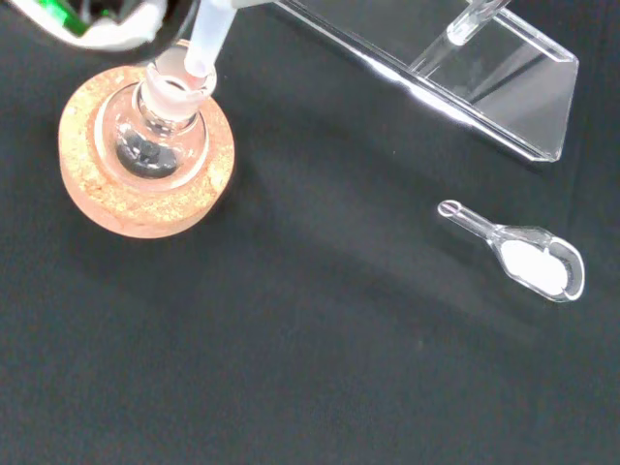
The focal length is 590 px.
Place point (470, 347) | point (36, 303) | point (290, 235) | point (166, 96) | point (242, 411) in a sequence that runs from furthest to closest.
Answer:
point (470, 347), point (290, 235), point (242, 411), point (36, 303), point (166, 96)

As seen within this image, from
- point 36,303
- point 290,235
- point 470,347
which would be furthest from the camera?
point 470,347

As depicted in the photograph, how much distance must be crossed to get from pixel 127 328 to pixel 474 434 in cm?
19.8

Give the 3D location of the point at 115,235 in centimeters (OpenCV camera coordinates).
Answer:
(-9.5, 0.1, 28.6)

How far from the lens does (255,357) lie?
297 mm

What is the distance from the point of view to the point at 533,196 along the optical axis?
39.7 cm

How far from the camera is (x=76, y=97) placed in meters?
0.27

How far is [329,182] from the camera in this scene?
0.34 m

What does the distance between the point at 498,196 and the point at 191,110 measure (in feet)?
0.74

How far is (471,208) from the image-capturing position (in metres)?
0.38

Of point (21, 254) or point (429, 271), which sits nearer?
point (21, 254)

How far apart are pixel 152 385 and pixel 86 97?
135 mm

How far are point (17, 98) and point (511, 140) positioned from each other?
29.7 centimetres

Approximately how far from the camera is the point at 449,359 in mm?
340

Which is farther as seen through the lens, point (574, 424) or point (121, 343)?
point (574, 424)

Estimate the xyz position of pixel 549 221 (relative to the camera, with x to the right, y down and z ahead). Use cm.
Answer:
(15.8, -0.8, 39.7)

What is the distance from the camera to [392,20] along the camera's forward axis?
0.39 m

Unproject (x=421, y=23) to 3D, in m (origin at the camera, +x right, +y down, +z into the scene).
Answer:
(0.073, -0.140, 0.396)

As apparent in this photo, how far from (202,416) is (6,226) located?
125mm

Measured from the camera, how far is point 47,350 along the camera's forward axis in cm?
26.3

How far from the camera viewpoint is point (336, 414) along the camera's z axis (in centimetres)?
30.6

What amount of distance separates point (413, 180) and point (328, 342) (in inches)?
4.55

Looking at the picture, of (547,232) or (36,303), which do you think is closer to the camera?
(36,303)
